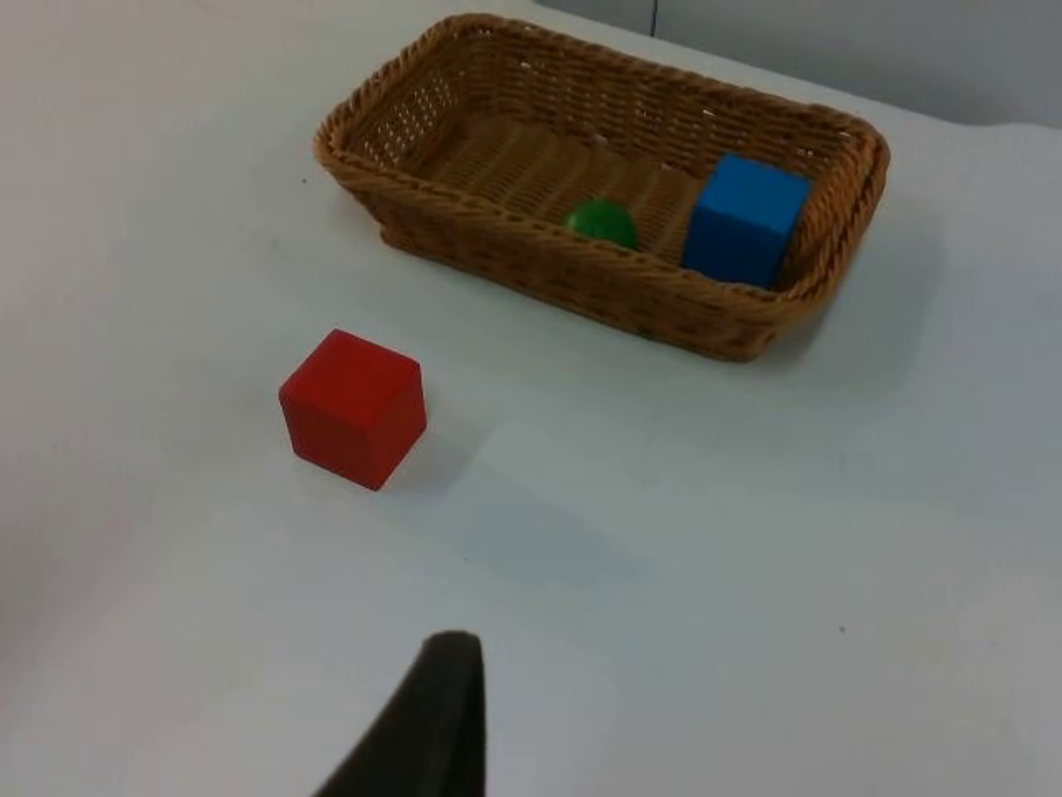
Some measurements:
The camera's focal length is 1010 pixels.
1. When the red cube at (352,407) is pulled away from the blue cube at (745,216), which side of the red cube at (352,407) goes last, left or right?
right
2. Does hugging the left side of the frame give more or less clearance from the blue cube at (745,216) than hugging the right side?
more
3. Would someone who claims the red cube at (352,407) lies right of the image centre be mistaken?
yes
